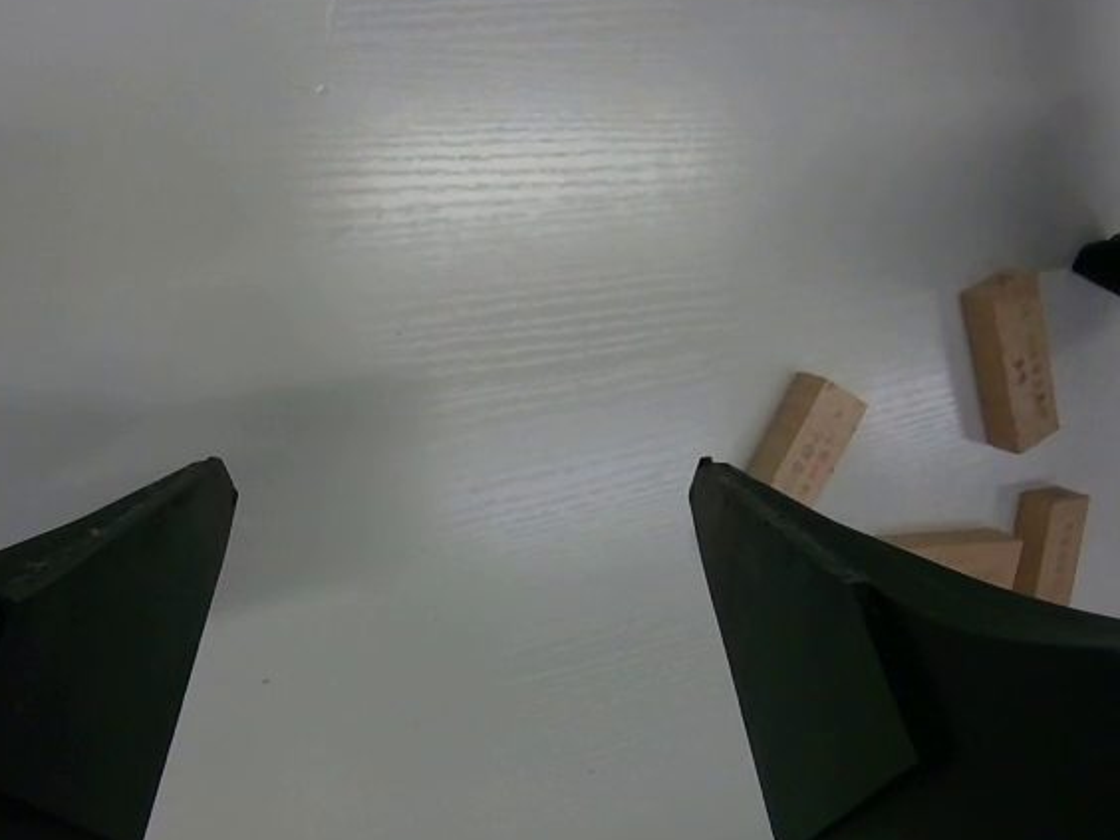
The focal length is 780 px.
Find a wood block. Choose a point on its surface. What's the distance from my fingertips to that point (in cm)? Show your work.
Where the fingertips would meet: pixel (456, 481), depth ≈ 14.9 cm
Wood block: pixel (1003, 308), depth ≈ 30.8 cm
Forward = object depth - fingertip depth = 30.8 - 14.9 = 15.9 cm
Right of the fingertips ≈ 21.1 cm
Down from the fingertips ≈ -4.9 cm
Total distance = sqrt(forward^2 + right^2 + down^2) = sqrt(15.9^2 + 21.1^2 + (-4.9)^2) = 26.9 cm
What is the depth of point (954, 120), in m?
0.293
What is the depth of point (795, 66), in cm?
26.5
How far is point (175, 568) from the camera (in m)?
0.126
